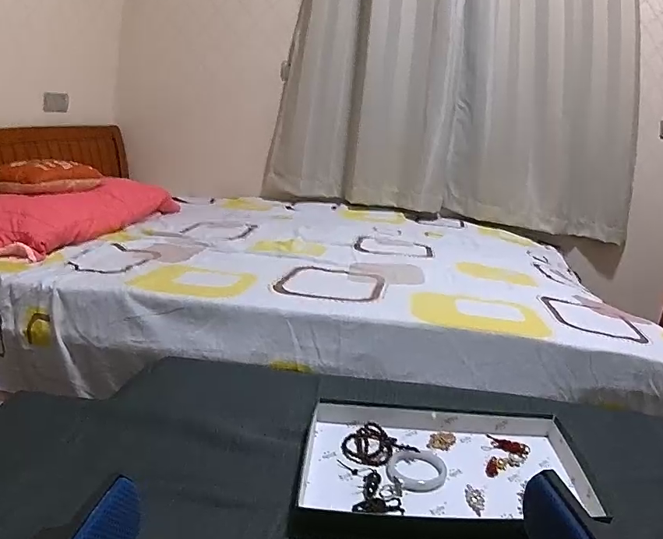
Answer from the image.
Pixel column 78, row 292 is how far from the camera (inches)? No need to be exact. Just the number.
34
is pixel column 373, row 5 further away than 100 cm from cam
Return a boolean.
true
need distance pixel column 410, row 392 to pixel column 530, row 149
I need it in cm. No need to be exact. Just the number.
158
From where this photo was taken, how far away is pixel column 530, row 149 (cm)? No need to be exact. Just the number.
193
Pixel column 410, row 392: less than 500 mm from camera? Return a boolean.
false
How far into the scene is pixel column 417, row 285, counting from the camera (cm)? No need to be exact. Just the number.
101
